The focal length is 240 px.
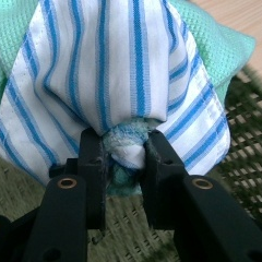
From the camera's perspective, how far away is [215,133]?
11.1cm

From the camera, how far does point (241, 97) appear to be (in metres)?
0.191

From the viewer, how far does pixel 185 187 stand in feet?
0.235

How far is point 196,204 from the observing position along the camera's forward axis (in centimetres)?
6.5

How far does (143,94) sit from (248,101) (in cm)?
13.1

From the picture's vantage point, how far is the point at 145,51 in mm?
86

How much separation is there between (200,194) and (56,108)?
64mm

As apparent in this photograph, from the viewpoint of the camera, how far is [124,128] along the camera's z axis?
91 mm

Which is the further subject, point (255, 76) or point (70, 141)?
point (255, 76)

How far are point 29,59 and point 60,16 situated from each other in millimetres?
22

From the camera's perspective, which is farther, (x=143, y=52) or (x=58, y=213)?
(x=143, y=52)

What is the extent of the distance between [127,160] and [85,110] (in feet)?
0.081

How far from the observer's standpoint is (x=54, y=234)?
0.165 ft

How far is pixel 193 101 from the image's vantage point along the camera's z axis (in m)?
0.106

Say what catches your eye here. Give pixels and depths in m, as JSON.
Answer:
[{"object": "striped cloth", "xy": [108, 71], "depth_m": 0.086}]

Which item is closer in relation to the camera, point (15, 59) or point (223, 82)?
point (15, 59)

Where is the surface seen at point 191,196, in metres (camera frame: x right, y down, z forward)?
(0.016, 0.018, 0.068)

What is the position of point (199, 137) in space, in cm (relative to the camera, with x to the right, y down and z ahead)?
(2.9, 0.3, 10.8)
